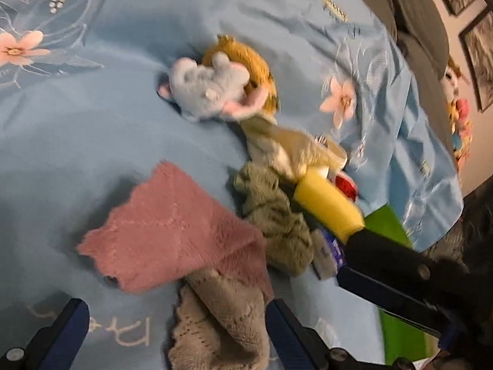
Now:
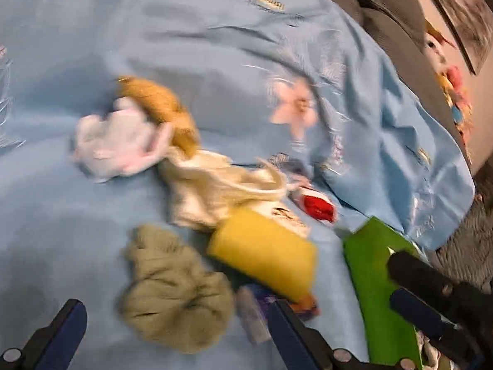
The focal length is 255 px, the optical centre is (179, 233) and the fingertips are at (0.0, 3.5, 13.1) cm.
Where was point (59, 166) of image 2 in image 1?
[149, 97]
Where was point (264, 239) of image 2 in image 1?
[333, 197]
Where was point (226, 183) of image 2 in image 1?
[316, 145]
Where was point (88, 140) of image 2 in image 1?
[188, 81]
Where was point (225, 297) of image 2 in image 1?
[307, 235]
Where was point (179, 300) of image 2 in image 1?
[285, 228]
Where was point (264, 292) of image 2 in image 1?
[330, 236]
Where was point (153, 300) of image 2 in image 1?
[270, 224]
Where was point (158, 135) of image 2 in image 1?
[255, 94]
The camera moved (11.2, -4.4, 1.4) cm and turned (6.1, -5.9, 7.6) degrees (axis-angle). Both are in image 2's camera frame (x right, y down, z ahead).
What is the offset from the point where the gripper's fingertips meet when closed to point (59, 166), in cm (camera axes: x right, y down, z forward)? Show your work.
Same point in image 1: (149, 97)
Lens distortion: too large to triangulate
Depth ≈ 25.8 cm
Right of the camera ≈ -13.5 cm
Down from the camera ≈ -7.6 cm
Offset = (right, down, depth) − fingertips = (-13.5, -7.6, 25.8) − (0.0, 3.5, 13.1) = (-13.5, -11.1, 12.7) cm
Would the fingertips close on that exact spot? no
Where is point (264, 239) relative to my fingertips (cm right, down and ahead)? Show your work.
Same point in image 1: (333, 197)
Lens distortion: too large to triangulate
Depth ≈ 21.1 cm
Right of the camera ≈ 7.3 cm
Down from the camera ≈ 0.5 cm
Offset = (right, down, depth) − fingertips = (7.3, 0.5, 21.1) − (0.0, 3.5, 13.1) = (7.3, -3.0, 8.0) cm
Would the fingertips close on that exact spot? no
